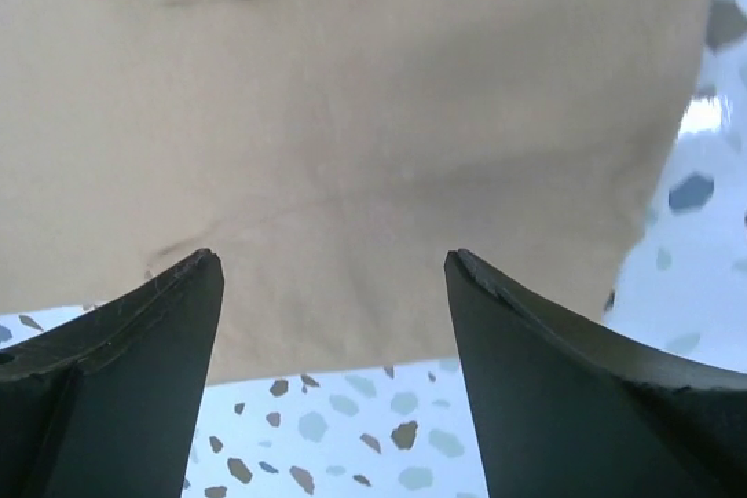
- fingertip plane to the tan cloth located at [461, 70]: 80 mm.
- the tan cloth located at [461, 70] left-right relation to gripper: Right.
